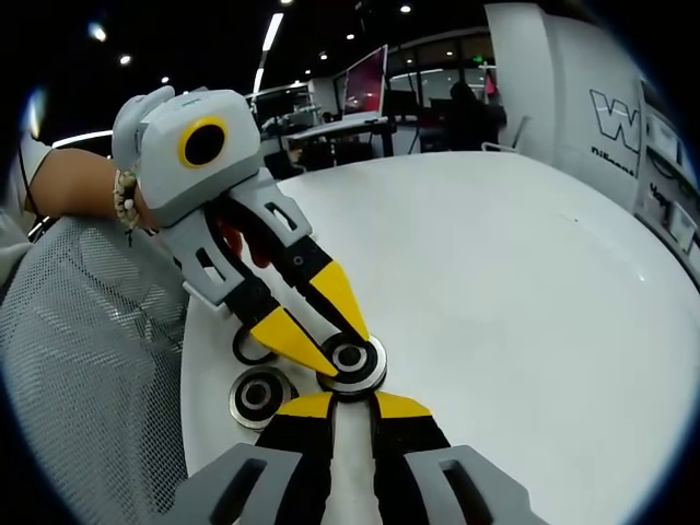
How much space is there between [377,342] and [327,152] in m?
3.256

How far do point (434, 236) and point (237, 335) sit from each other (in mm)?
221

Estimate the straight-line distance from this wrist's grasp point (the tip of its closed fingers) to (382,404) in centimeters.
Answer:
3.5

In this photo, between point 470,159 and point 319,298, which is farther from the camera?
point 470,159

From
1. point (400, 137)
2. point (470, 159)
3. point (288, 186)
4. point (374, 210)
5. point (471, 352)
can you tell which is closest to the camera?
point (471, 352)

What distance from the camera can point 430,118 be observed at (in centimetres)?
160.4

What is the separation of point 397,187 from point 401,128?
1.679m

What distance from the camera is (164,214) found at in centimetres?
8.7

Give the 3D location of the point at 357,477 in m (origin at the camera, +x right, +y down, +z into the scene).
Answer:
(0.002, 0.103, 0.087)

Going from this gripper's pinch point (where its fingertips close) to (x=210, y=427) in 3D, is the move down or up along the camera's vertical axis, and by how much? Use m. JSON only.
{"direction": "down", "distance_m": 0.037}

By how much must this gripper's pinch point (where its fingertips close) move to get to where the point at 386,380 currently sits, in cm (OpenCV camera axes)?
(1.6, 0.1, 0.6)

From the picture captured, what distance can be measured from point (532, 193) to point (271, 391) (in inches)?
21.40

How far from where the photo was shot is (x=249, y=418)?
101mm

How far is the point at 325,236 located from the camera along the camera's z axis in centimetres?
26.9

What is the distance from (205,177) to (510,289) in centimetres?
23.8

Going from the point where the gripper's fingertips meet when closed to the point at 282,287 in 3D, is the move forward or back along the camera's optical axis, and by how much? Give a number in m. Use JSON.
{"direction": "forward", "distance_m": 0.083}

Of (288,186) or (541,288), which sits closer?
(541,288)

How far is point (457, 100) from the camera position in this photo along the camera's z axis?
139.3 cm

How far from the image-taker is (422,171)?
0.460 metres

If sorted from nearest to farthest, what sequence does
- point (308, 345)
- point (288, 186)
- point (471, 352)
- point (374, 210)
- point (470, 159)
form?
1. point (308, 345)
2. point (471, 352)
3. point (374, 210)
4. point (288, 186)
5. point (470, 159)

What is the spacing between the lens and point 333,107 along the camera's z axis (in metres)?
3.836

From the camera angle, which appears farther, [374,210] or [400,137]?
[400,137]

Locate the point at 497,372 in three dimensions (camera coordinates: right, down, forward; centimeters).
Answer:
(9.3, 6.1, 12.0)

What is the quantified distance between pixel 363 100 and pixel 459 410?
2.501 feet

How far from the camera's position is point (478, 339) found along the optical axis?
0.142 metres

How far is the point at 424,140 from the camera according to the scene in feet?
5.216

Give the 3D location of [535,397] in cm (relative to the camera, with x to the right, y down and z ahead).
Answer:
(11.7, 7.6, 9.9)
